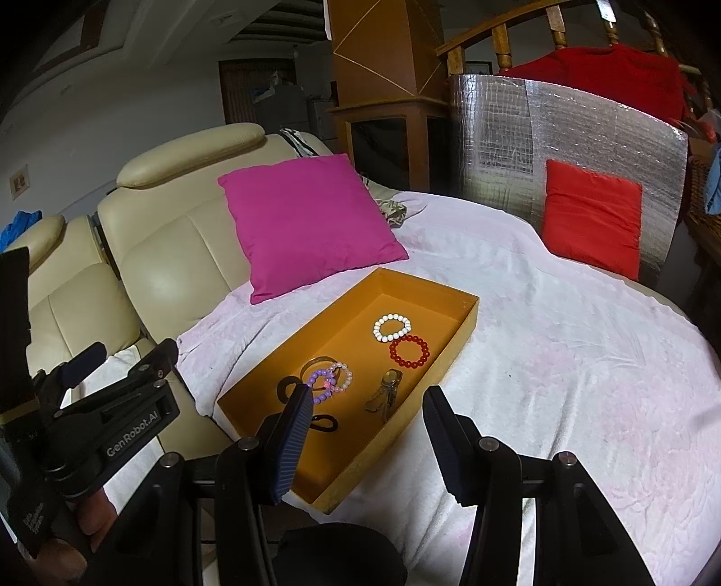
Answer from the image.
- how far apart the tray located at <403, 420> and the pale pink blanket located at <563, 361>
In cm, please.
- ~28.2cm
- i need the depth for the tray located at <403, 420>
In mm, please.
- ~302mm
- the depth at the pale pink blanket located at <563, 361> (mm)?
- ~354mm
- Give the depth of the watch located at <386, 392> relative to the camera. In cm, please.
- ~36.3cm
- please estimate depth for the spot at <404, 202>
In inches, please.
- ~31.6in
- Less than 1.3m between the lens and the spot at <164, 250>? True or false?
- true
